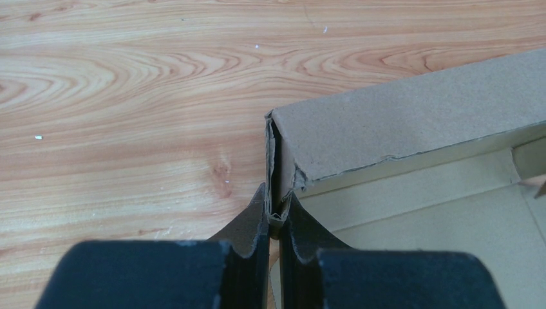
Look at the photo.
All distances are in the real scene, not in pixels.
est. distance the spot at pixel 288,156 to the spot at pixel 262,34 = 183 mm
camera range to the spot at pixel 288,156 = 95 mm
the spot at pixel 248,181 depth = 210 mm
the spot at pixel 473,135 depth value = 98 mm
